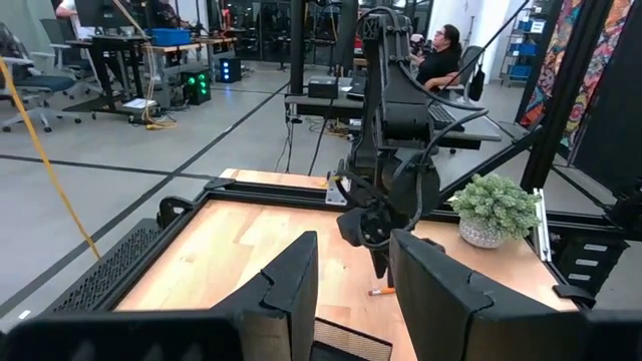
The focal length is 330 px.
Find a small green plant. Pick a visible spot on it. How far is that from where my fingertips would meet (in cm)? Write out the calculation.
Where the fingertips would meet: at (353, 240), depth: about 11.0 cm
Small green plant: at (494, 204), depth: about 60.3 cm
Forward = object depth - fingertip depth = 60.3 - 11.0 = 49.3 cm
Right of the fingertips: about 30.8 cm
Down from the fingertips: about 1.9 cm
Straight-line distance = sqrt(forward^2 + right^2 + down^2) = sqrt(49.3^2 + 30.8^2 + 1.9^2) = 58.2 cm
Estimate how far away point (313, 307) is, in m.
0.088
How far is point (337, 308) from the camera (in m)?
0.500
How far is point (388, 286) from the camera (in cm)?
54.3
